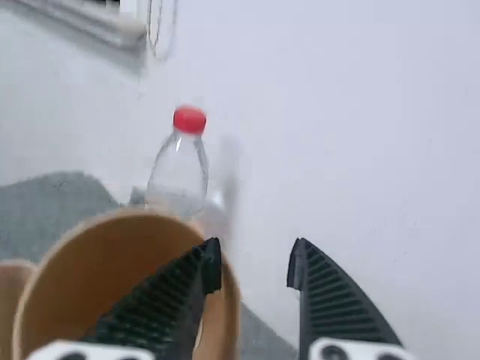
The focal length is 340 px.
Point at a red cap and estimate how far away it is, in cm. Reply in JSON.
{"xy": [189, 118], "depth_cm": 30.7}
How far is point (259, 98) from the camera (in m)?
0.366
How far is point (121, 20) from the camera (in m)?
0.431
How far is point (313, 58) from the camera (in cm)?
32.5
